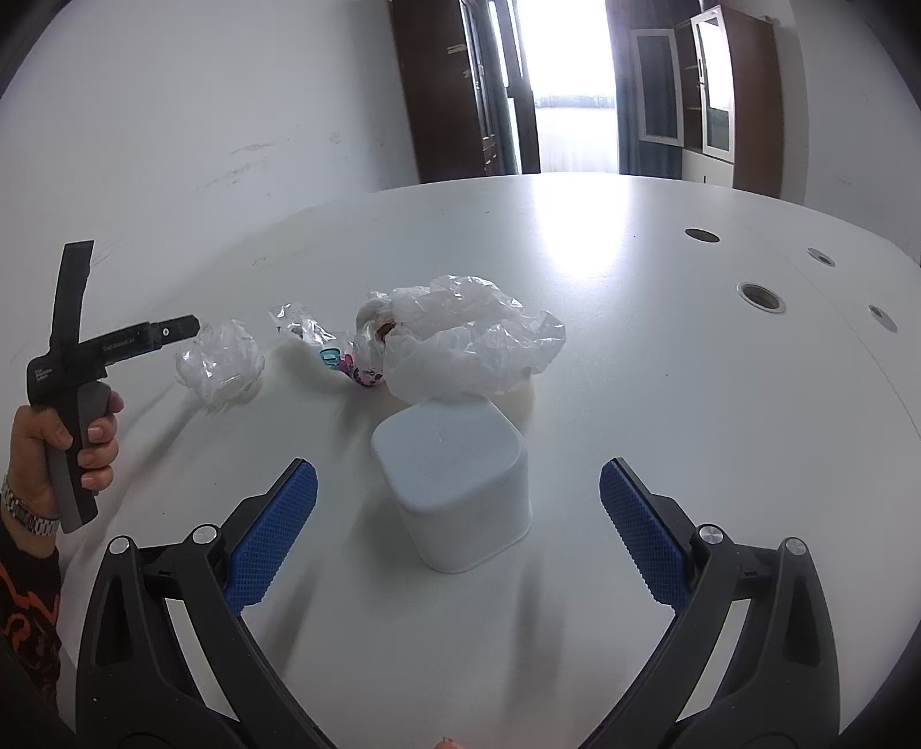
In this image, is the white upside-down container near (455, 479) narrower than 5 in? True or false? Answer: true
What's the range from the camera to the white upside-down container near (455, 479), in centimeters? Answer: 12.8 cm.
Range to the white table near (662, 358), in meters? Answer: The camera is 0.249 m from the white table near (662, 358).
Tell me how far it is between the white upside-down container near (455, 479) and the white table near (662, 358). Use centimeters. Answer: My estimate is 21.0 cm.
